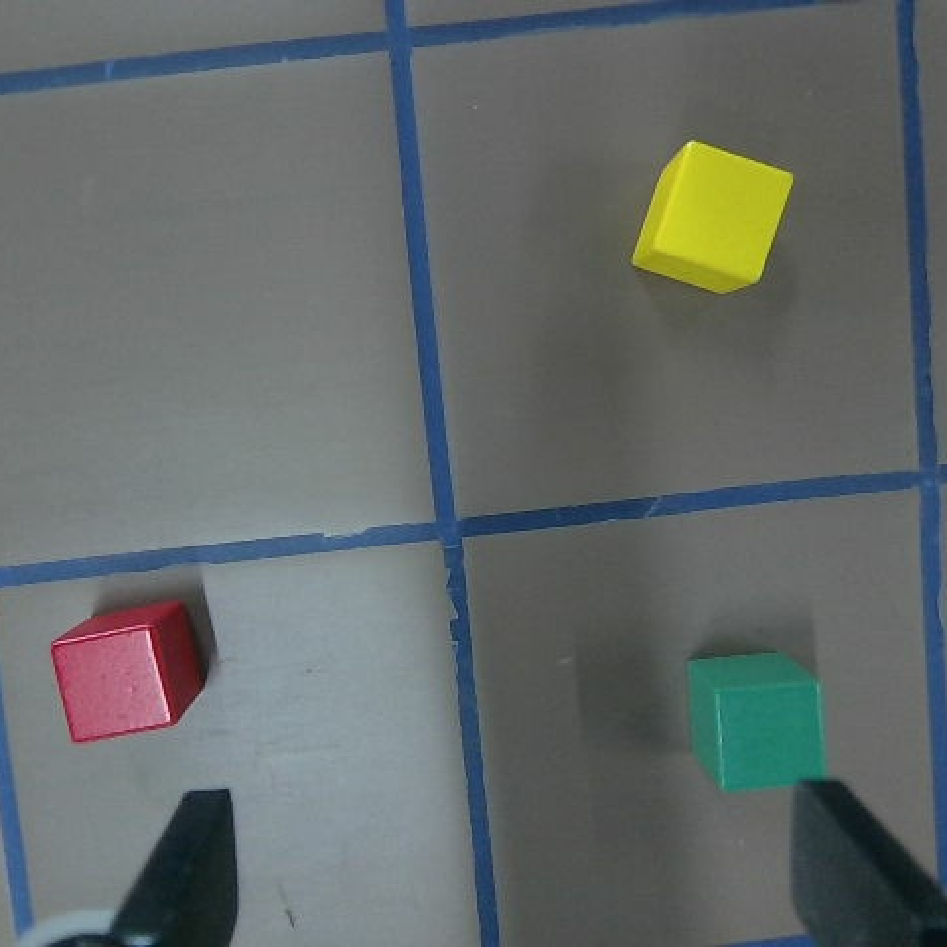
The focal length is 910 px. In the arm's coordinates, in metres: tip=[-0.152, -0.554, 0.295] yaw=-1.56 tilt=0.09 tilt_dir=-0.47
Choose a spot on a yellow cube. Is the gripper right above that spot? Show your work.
Yellow cube: at (709, 231)
Going straight down, the gripper lands at: (441, 570)
Gap right in the picture ≈ 0.117 m
Gap up in the picture ≈ 0.153 m
Picture right, in the arm's axes = (cos(yaw), sin(yaw)) = (cos(-1.56), sin(-1.56)) = (0.011, -1.000)
Picture up, in the arm's axes = (-sin(yaw), cos(yaw)) = (1.000, 0.011)
Move = gap right × picture right + gap up × picture up = 0.117 × (0.011, -1.000) + 0.153 × (1.000, 0.011) = (0.154, -0.115) m
New position = tip + move = (-0.152, -0.554) + (0.154, -0.115) = (0.002, -0.669) m
Length of the move = √(0.154² + (-0.115)²) = 0.192 m
Lined up (within 0.02 m)? 0.192 ≥ 0.02, so no
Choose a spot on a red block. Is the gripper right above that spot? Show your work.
Red block: at (129, 665)
Going straight down, the gripper lands at: (441, 570)
Gap right in the picture ≈ -0.142 m
Gap up in the picture ≈ -0.033 m
Picture right, in the arm's axes = (cos(yaw), sin(yaw)) = (cos(-1.56), sin(-1.56)) = (0.011, -1.000)
Picture up, in the arm's axes = (-sin(yaw), cos(yaw)) = (1.000, 0.011)
Move = gap right × picture right + gap up × picture up = -0.142 × (0.011, -1.000) + (-0.033) × (1.000, 0.011) = (-0.035, 0.142) m
New position = tip + move = (-0.152, -0.554) + (-0.035, 0.142) = (-0.187, -0.412) m
Length of the move = √((-0.035)² + 0.142²) = 0.146 m
Lined up (within 0.02 m)? 0.146 ≥ 0.02, so no
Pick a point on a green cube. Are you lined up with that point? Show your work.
Green cube: at (756, 721)
Going straight down, the gripper lands at: (441, 570)
Gap right in the picture ≈ 0.139 m
Gap up in the picture ≈ -0.065 m
Picture right, in the arm's axes = (cos(yaw), sin(yaw)) = (cos(-1.56), sin(-1.56)) = (0.011, -1.000)
Picture up, in the arm's axes = (-sin(yaw), cos(yaw)) = (1.000, 0.011)
Move = gap right × picture right + gap up × picture up = 0.139 × (0.011, -1.000) + (-0.065) × (1.000, 0.011) = (-0.063, -0.140) m
New position = tip + move = (-0.152, -0.554) + (-0.063, -0.140) = (-0.215, -0.694) m
Length of the move = √((-0.063)² + (-0.140)²) = 0.154 m
Lined up (within 0.02 m)? 0.154 ≥ 0.02, so no
